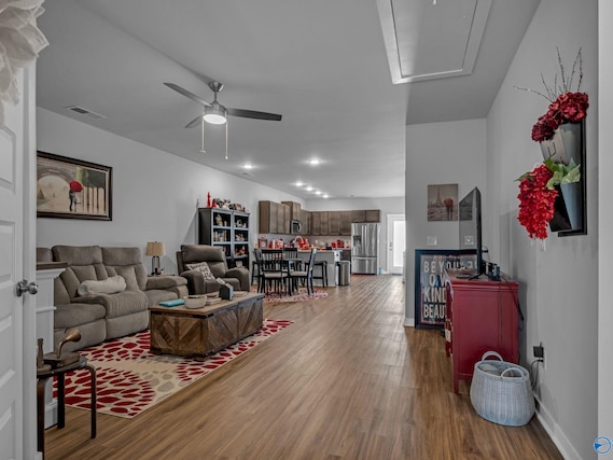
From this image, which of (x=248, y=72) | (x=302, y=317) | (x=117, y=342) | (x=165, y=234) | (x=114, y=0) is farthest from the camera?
(x=165, y=234)

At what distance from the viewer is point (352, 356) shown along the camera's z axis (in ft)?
11.7

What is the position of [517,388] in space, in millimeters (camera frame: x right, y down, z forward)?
(1306, 979, 2197)

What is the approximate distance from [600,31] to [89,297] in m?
4.70

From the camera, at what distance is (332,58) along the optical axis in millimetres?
3033

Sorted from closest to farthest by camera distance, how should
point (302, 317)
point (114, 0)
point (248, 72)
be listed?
point (114, 0) → point (248, 72) → point (302, 317)

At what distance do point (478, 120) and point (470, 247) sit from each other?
1688mm

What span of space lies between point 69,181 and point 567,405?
5.45 metres

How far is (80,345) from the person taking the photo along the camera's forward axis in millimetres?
3747

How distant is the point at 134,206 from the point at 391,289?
5711 millimetres

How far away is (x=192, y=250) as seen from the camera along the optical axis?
6430 millimetres

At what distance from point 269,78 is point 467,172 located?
2756mm

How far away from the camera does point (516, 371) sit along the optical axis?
2319 millimetres

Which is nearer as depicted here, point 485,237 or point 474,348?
point 474,348

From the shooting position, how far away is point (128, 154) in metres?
5.60

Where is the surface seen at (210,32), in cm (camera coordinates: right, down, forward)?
(-70, -145, 267)

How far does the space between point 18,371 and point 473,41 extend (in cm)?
327

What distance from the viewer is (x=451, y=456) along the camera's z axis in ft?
6.22

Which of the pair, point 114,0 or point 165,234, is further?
point 165,234

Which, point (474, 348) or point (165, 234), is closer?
point (474, 348)

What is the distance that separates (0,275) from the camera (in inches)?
43.3

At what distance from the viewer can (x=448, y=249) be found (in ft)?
15.1

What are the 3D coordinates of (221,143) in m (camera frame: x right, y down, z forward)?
(-1.36, -1.38, 5.80)
